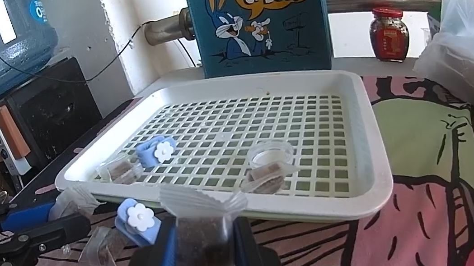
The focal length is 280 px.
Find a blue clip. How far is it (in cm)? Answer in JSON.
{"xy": [149, 154], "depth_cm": 27.7}
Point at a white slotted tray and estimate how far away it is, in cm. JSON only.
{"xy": [320, 111], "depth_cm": 29.5}
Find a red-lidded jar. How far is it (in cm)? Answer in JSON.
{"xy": [388, 29], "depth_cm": 38.2}
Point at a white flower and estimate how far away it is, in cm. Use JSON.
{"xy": [142, 221], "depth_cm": 19.3}
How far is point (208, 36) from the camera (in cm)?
50.1
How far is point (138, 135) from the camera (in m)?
0.368
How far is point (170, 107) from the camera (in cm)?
42.0
